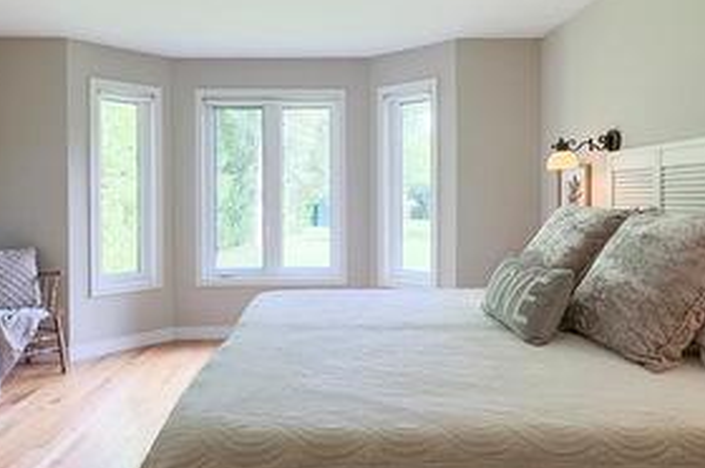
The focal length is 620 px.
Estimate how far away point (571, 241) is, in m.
2.23
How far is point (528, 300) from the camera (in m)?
1.97
